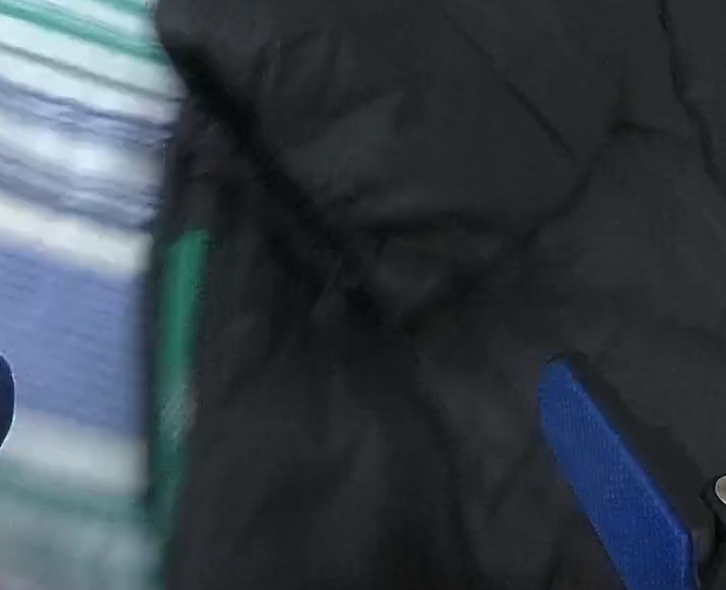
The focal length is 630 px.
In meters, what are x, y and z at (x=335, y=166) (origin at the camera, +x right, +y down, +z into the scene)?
(-0.006, -0.031, 0.150)

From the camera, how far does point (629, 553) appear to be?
0.08m

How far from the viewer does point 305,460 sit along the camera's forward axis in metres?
0.15

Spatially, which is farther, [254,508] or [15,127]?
[15,127]

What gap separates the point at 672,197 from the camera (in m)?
0.24

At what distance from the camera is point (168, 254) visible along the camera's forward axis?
17.0cm

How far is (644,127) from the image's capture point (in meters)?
0.27

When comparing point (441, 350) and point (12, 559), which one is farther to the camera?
point (441, 350)

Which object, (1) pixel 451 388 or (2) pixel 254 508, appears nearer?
(2) pixel 254 508

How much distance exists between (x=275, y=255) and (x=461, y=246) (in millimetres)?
50

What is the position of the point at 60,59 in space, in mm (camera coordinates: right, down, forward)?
(-103, -79, 188)

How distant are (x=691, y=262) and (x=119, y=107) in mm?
223

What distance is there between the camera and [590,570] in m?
0.17

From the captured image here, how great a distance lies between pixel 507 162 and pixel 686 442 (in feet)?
0.37

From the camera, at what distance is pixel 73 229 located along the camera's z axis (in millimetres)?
172

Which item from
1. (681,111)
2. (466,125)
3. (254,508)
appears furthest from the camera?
(681,111)

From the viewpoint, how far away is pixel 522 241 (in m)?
0.18

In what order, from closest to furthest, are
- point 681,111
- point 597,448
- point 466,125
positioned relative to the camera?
1. point 597,448
2. point 466,125
3. point 681,111

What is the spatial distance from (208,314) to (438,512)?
0.08 metres

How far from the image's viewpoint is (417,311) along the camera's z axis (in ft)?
0.56

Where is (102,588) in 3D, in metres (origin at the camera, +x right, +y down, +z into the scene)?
(-0.066, 0.083, 0.149)

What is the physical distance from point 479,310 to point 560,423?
8.2 centimetres

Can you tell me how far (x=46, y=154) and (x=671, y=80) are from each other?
1.029ft
